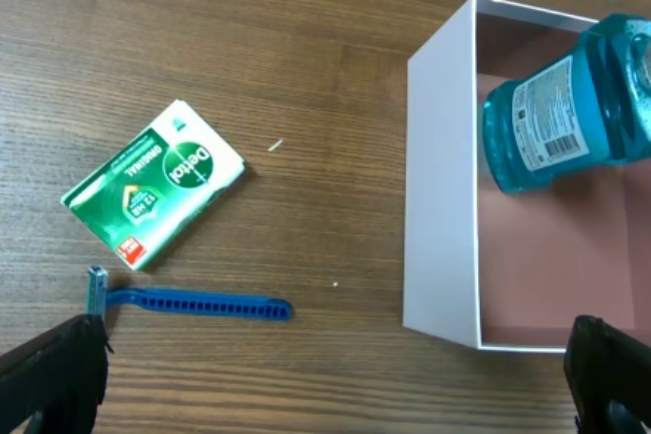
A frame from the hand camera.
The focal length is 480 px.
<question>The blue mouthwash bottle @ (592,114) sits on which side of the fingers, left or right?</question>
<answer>Right</answer>
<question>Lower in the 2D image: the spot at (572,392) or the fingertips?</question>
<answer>The spot at (572,392)</answer>
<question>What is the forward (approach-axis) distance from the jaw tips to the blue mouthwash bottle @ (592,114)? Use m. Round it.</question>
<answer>0.17 metres</answer>
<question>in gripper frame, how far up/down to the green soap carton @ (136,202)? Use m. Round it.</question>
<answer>Down by 0.06 metres</answer>
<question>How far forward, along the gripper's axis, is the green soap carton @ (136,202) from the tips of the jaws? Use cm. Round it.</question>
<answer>16 centimetres</answer>
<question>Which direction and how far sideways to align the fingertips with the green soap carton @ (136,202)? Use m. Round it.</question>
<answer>Left by 0.11 metres</answer>
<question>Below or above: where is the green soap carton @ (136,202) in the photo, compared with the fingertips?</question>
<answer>Above</answer>
